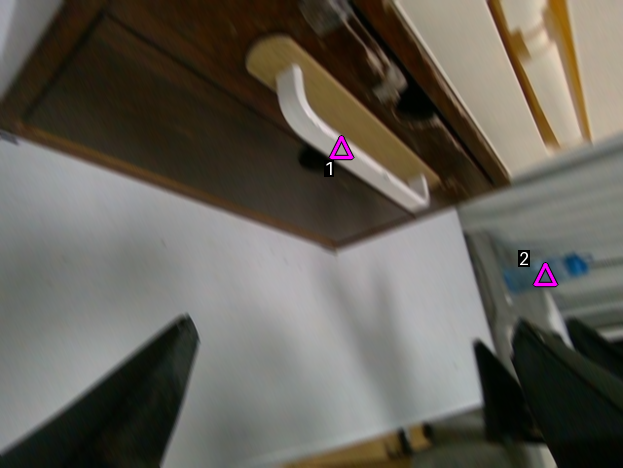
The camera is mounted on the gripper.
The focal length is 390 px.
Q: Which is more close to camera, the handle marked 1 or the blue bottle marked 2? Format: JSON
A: {"answer": "handle"}
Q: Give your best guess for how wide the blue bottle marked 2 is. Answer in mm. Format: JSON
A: {"answer_mm": 62}
